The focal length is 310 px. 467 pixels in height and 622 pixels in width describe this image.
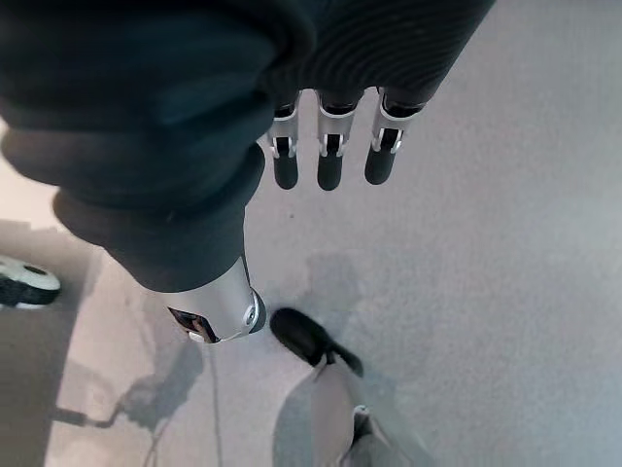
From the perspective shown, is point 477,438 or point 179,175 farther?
point 477,438

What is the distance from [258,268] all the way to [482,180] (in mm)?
488

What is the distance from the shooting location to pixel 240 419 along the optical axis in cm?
57.1

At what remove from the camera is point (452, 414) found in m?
0.548

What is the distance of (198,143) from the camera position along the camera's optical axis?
2.79 inches

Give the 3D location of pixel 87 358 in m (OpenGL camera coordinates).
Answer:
(-0.419, -0.223, -0.620)

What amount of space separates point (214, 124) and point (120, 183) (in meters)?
0.026

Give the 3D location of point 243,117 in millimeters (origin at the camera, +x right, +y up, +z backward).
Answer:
(-13, 33, -77)

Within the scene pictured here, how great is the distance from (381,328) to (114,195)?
1.881 feet

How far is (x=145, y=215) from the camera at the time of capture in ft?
0.286

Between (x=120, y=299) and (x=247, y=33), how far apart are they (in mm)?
692

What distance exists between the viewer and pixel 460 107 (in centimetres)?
65.8

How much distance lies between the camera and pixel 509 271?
0.586 m

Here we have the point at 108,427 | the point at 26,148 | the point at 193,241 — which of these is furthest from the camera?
the point at 108,427

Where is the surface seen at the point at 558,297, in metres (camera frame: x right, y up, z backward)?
(0.487, -0.092, -0.571)

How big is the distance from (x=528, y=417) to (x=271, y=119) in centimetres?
69.9

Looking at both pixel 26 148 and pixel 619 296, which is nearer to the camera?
pixel 26 148

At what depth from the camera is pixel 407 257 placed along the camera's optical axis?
1.989 ft

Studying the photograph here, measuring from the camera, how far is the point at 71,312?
2.105 feet

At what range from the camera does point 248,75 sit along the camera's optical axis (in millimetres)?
69

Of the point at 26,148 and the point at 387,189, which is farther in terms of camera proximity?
the point at 387,189

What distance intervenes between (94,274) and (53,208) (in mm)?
667

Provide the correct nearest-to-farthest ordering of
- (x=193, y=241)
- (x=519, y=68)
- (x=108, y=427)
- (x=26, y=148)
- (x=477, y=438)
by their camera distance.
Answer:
(x=26, y=148), (x=193, y=241), (x=477, y=438), (x=108, y=427), (x=519, y=68)
